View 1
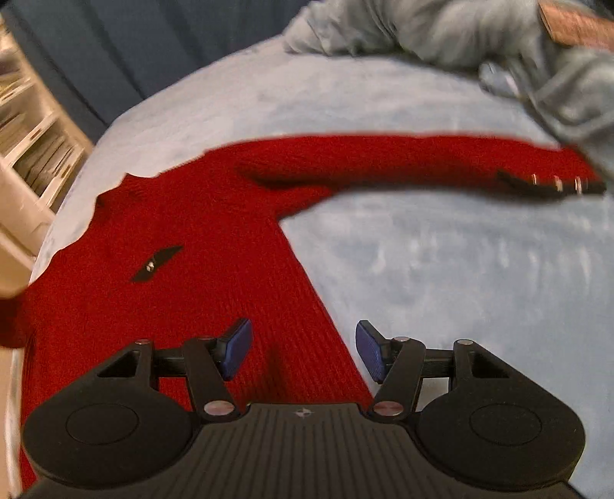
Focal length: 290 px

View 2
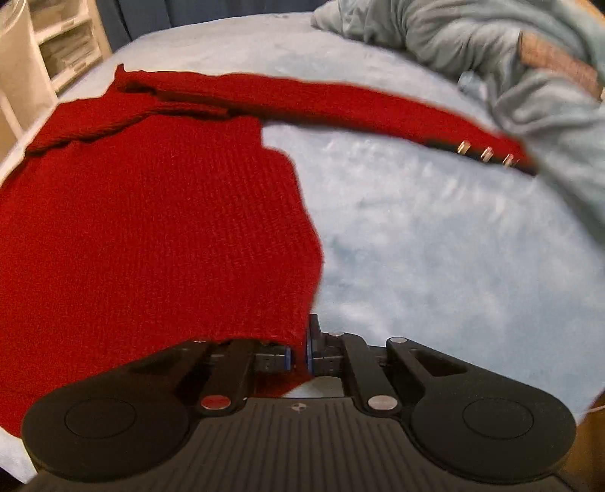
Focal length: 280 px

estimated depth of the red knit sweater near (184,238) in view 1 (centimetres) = 28.6
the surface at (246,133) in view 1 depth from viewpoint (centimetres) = 41.6
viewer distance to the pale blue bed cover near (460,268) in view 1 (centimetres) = 19.6
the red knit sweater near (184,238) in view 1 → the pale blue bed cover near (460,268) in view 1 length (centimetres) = 26.3
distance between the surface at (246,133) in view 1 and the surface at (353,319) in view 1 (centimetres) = 34.5
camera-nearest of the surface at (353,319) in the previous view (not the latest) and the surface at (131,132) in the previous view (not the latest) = surface at (353,319) in the previous view (not the latest)
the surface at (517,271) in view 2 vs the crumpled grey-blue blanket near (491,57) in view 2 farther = crumpled grey-blue blanket near (491,57) in view 2
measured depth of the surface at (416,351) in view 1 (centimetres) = 8.7
